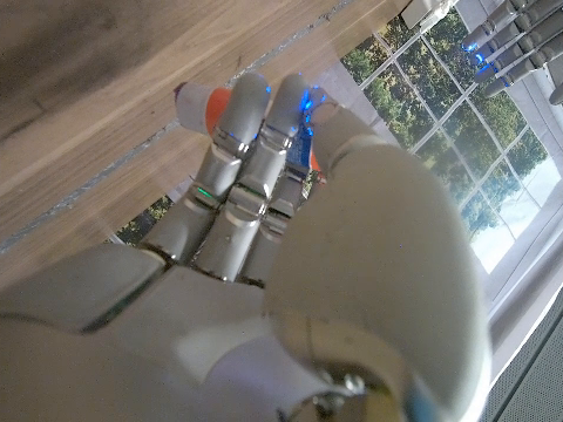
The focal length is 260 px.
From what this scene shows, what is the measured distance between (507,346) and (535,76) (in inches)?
27.56

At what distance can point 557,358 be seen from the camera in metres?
1.04

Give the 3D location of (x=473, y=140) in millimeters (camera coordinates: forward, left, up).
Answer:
(674, -525, 179)

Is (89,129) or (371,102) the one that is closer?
(89,129)

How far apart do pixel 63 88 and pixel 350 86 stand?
0.58 meters

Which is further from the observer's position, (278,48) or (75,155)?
(278,48)

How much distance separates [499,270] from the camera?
0.67 m

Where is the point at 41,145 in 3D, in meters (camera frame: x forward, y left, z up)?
(0.182, 0.149, 0.037)

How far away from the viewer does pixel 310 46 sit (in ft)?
1.26

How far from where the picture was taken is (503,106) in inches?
27.46

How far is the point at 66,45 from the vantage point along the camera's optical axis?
0.14 m

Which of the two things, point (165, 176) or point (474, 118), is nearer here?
point (165, 176)

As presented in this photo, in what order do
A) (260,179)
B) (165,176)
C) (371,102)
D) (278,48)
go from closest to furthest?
(260,179) < (278,48) < (165,176) < (371,102)

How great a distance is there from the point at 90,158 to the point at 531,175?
3.282 feet

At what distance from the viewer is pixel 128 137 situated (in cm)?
24.6

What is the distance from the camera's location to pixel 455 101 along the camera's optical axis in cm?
67.3

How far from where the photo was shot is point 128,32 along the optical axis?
0.15 meters

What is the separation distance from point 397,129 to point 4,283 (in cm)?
72.9

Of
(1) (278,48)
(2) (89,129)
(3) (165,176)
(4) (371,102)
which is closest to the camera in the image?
(2) (89,129)

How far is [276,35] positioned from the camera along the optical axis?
280 millimetres

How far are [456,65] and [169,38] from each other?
79.4 cm

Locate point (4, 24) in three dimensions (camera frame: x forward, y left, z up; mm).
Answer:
(112, 103, 65)
